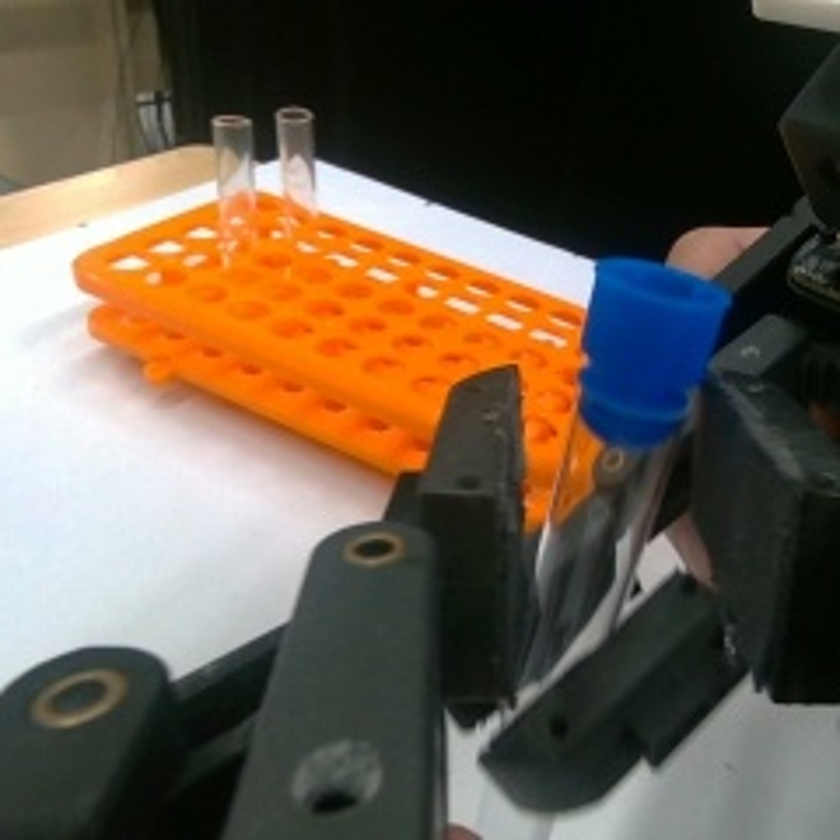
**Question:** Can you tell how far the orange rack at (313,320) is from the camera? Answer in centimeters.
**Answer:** 32.3 cm

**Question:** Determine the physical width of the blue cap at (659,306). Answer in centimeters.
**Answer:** 1.4 cm

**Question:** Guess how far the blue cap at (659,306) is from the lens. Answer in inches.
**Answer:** 3.3 in

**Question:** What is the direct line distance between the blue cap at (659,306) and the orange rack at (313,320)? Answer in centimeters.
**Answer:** 26.4 cm

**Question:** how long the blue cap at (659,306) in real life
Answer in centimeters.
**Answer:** 2.2 cm

